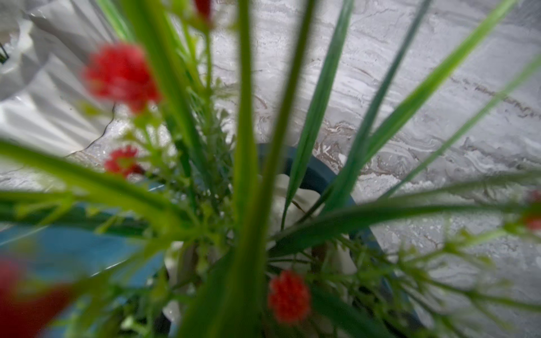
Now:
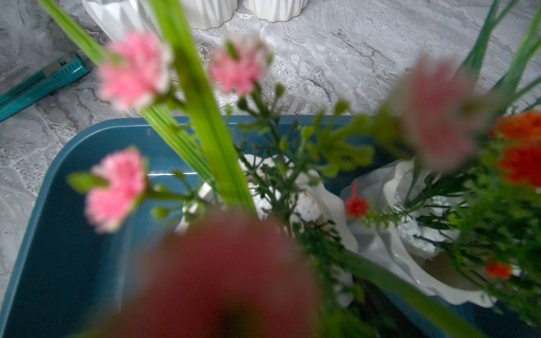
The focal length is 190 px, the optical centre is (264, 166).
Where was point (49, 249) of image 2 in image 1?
out of view
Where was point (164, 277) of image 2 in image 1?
moved
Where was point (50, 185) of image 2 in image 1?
out of view
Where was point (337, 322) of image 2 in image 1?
moved
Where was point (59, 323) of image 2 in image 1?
out of view
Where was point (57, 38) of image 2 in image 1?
out of view
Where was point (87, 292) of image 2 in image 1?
out of view
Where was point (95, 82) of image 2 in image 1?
out of view
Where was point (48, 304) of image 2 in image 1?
out of view
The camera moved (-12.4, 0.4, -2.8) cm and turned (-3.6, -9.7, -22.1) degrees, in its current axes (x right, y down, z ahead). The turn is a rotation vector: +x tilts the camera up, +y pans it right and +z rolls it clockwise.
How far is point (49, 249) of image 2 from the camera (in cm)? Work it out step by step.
Same point in image 1: out of view, so can't triangulate
Depth ≈ 14.0 cm
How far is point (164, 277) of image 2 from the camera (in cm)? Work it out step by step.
Same point in image 1: it moved, so can't triangulate
Depth ≈ 4.7 cm
